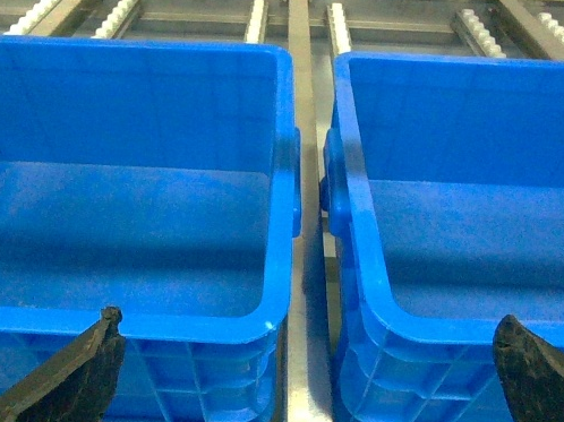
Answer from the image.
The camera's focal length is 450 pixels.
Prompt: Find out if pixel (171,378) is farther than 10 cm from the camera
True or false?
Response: True

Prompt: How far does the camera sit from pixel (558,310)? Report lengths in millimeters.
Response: Approx. 449 mm

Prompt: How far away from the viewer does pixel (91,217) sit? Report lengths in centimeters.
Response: Approx. 49.8 cm

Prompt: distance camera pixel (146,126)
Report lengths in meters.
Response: Approx. 0.509 m

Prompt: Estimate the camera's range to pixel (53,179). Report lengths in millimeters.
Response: Approx. 534 mm

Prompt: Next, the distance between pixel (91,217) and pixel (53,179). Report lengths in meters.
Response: Approx. 0.083 m

